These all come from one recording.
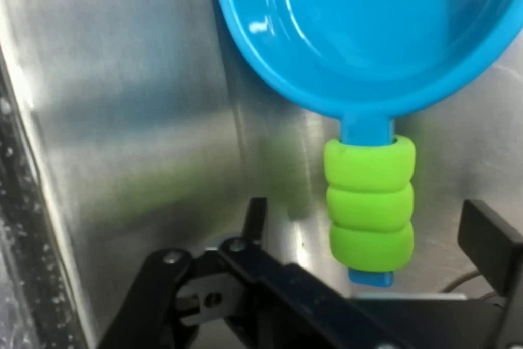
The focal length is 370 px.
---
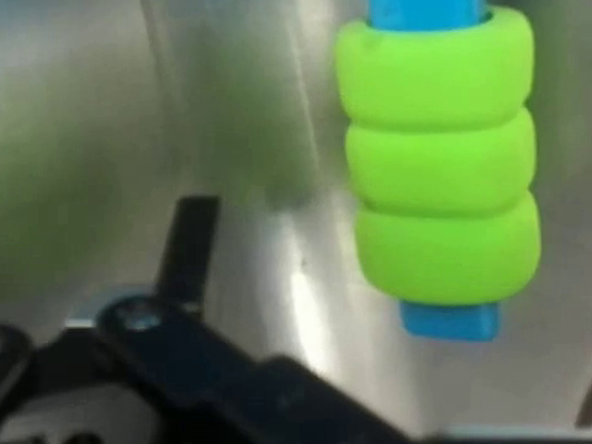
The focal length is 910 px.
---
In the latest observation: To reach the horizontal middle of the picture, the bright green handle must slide left.
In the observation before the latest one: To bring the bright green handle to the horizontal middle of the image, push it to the left.
